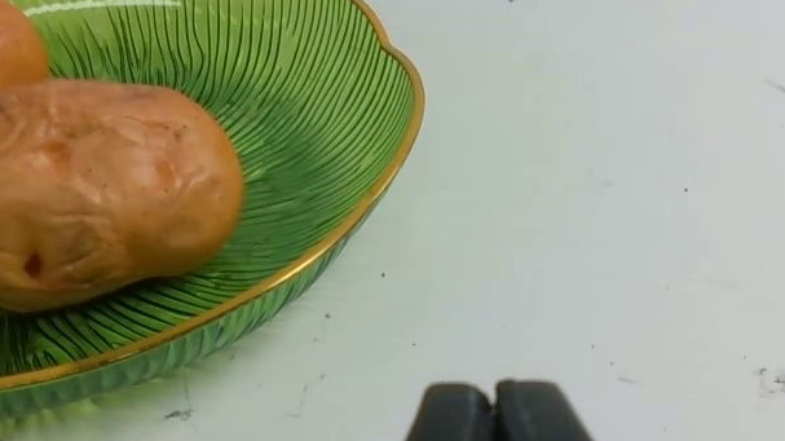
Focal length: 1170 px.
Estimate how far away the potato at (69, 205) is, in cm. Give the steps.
Physical span ≈ 6.2 cm
Edge pixels: (42, 83), (90, 298)
Apparent span = √((90 − 42)² + (298 − 83)²) = 220 px
Distance from the camera = focal length × physical span / apparent span = 1170 × 6.2 / 220 = 33.0 cm
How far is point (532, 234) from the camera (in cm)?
39.5
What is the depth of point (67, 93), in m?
0.337
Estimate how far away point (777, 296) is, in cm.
36.7
